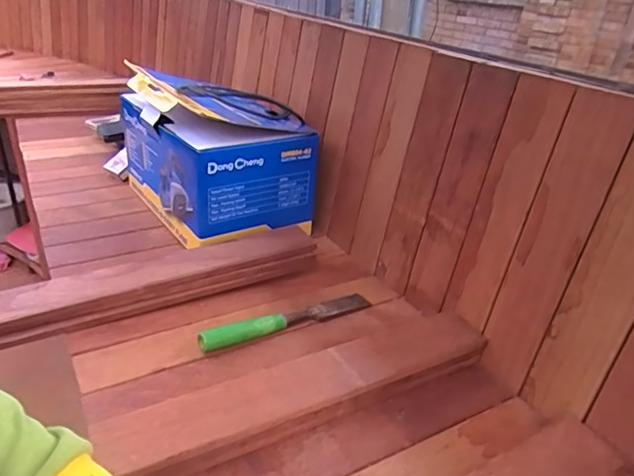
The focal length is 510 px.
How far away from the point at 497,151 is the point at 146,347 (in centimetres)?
45.8

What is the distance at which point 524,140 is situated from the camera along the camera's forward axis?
21.74 inches

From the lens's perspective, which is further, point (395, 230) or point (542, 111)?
point (395, 230)

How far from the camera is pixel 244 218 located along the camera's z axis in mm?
756

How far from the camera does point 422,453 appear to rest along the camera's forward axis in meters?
0.487

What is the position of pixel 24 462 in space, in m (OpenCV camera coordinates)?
(-0.179, 0.137, 0.306)

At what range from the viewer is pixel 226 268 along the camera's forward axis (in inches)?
26.46

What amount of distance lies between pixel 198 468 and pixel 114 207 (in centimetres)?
57.0

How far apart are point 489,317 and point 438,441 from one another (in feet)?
0.543

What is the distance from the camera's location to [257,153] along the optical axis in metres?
0.720

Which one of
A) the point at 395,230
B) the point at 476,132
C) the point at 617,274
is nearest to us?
the point at 617,274

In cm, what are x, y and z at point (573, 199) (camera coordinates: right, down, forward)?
(25.4, -3.8, 51.2)

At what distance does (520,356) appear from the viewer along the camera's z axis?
56.9 cm

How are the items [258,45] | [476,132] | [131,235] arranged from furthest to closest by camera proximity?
[258,45] > [131,235] > [476,132]

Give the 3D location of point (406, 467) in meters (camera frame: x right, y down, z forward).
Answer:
(0.082, 0.211, 0.471)

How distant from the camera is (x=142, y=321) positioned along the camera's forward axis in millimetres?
621

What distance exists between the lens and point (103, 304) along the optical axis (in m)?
0.609

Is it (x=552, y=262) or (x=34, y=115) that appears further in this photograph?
(x=34, y=115)

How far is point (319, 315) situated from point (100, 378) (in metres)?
0.264

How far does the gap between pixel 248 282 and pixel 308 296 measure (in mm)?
85

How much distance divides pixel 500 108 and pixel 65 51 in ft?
6.080

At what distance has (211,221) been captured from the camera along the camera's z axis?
725 mm
